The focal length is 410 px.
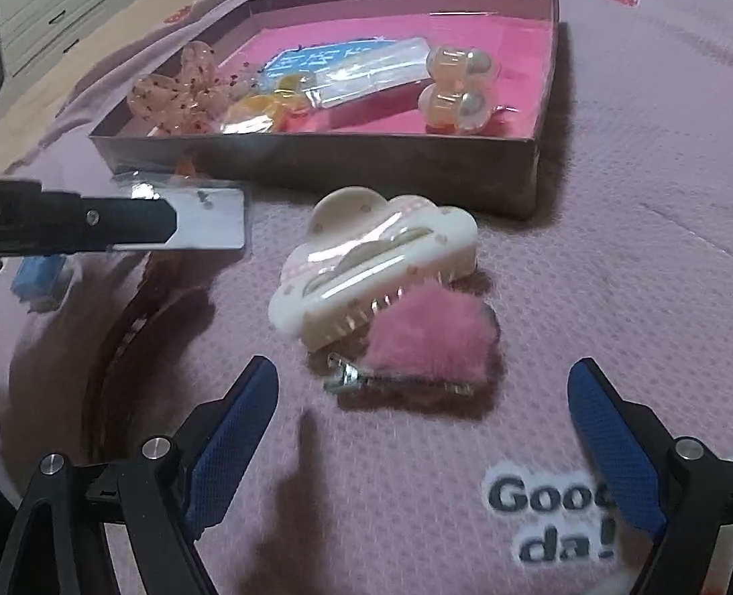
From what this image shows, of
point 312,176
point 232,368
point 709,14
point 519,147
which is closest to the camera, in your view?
point 519,147

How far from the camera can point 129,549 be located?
125 mm

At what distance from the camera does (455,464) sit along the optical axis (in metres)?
0.12

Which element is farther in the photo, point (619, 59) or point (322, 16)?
point (322, 16)

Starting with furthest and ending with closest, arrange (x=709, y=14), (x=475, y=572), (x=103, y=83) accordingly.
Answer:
1. (x=103, y=83)
2. (x=709, y=14)
3. (x=475, y=572)

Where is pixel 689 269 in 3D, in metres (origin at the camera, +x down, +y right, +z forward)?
(-0.008, 0.124, 0.123)

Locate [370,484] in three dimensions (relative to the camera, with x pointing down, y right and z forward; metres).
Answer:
(0.060, 0.000, 0.122)

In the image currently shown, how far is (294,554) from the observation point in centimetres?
11.5

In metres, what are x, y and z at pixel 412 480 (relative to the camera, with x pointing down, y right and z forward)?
(0.058, 0.013, 0.119)

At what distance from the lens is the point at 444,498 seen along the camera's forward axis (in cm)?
11.4

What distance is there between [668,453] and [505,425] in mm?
59

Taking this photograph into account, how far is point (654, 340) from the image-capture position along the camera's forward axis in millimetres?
116

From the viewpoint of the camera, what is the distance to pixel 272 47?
0.32 m

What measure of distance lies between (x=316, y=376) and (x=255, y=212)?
0.09 metres

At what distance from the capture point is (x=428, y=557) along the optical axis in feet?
0.35

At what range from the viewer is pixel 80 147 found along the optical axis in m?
0.33

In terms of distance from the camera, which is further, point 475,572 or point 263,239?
point 263,239

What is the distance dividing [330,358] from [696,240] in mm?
151

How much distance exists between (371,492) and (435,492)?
20 millimetres

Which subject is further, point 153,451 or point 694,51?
point 694,51

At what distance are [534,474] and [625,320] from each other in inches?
2.45

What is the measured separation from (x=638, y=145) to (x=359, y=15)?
0.28 meters

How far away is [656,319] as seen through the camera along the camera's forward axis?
120 mm
